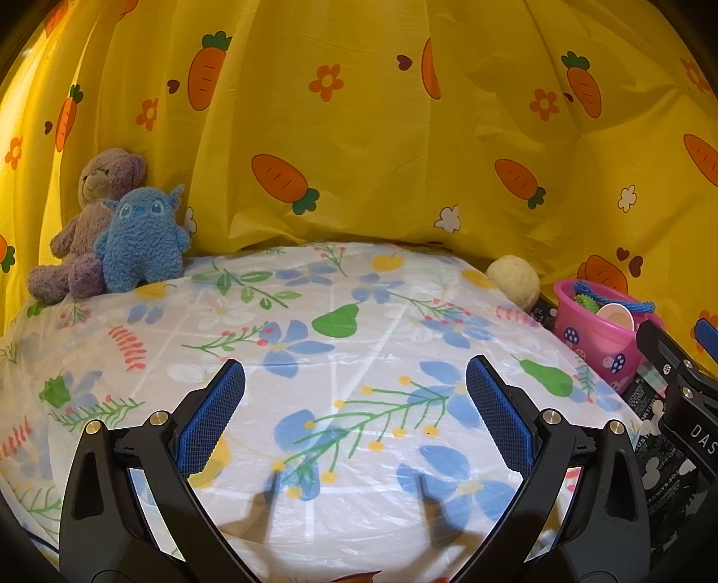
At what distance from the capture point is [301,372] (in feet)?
0.91

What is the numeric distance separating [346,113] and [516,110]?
1.361 ft

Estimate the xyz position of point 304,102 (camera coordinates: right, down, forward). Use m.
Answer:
(-0.103, -0.376, 0.463)

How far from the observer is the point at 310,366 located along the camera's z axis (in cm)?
28.6

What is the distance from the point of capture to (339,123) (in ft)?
1.52

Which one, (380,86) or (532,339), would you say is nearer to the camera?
(532,339)

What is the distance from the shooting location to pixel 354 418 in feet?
0.74

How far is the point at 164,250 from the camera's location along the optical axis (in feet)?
1.32

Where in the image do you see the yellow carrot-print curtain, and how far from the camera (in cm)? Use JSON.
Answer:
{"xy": [381, 157], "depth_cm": 47.0}

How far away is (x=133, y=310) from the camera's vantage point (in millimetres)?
326

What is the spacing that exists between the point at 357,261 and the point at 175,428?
0.50 m

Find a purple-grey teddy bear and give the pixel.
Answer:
(94, 206)

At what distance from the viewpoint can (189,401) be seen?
0.07 meters

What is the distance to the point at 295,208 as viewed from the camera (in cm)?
57.2

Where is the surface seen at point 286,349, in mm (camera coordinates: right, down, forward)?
(-82, 75, 309)

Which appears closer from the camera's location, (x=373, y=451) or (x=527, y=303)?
(x=373, y=451)

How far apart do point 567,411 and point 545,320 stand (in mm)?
427

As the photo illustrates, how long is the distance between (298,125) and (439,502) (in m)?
0.62

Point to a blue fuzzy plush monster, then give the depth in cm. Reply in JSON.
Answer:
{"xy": [144, 242], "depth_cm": 37.2}

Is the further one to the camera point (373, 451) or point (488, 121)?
point (488, 121)
